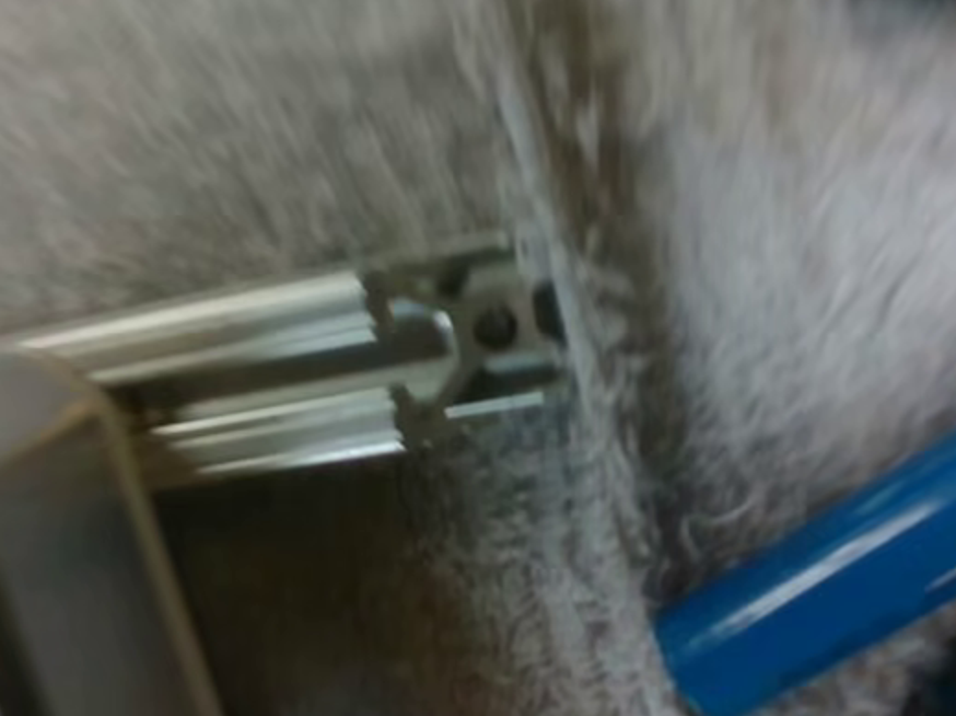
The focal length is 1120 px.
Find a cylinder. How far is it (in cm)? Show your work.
Location: (942, 523)
Opposite edges: (840, 504), (913, 621)
Size in pixels = sqrt((913 - 840)**2 + (621 - 504)**2) = 138 px
Real size ~ 1.7 cm
Distance from the camera = focal length * real size / size in pixels = 1120 * 1.7 / 138 = 13.8 cm
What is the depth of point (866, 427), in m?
0.147
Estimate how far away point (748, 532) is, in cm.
15.5
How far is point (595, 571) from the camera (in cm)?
16.3
